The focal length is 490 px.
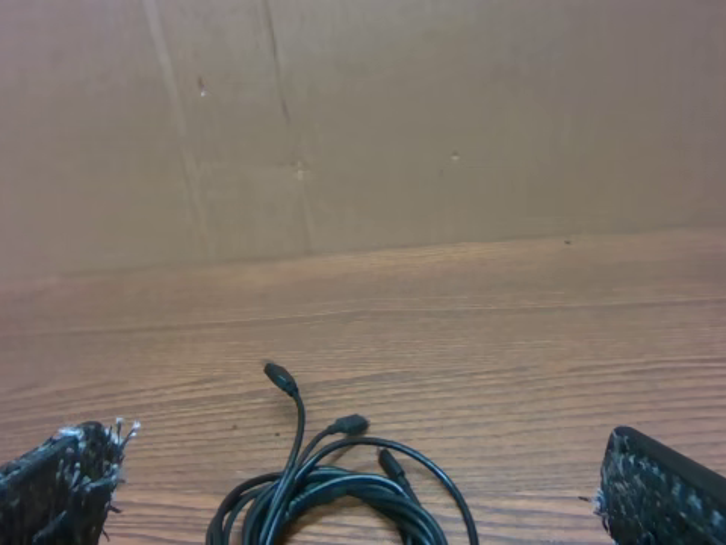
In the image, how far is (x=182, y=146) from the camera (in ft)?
2.024

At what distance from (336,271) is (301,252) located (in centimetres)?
7.8

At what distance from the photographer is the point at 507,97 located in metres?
0.545

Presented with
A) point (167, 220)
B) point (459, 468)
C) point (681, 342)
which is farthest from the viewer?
point (167, 220)

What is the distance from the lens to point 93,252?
2.287 feet

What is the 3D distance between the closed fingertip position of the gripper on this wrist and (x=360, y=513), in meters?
0.226

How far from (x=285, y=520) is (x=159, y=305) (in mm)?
379

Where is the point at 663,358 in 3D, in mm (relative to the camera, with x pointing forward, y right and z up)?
(375, 232, -66)

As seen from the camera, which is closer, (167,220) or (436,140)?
(436,140)

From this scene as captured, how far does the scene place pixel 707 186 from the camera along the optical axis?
0.555m

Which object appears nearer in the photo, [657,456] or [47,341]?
[657,456]

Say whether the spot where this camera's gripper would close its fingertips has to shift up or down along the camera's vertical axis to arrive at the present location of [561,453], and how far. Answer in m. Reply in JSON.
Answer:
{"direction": "down", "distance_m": 0.081}

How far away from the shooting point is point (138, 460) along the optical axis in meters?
0.358

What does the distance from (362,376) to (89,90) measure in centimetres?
49.6

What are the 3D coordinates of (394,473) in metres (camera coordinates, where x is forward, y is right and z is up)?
(0.309, 0.020, -0.126)

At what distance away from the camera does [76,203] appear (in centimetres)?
66.8

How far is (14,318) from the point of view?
2.001 ft

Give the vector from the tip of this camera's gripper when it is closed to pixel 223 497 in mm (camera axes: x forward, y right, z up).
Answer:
(224, -91, -112)

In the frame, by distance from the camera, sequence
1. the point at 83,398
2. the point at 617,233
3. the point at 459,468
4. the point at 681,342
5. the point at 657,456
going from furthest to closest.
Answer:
the point at 617,233 → the point at 83,398 → the point at 681,342 → the point at 459,468 → the point at 657,456

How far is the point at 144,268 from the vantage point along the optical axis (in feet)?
2.280

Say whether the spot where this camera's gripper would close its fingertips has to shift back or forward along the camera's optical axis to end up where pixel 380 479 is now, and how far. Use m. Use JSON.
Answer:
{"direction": "forward", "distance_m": 0.191}

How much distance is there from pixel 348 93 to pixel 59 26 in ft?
1.151

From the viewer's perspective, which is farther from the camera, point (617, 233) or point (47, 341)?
point (617, 233)

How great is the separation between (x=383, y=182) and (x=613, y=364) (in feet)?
1.099

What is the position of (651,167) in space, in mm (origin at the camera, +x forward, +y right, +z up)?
(555, 330, 120)

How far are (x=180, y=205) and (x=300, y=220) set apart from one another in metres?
0.162

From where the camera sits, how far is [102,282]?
0.677m
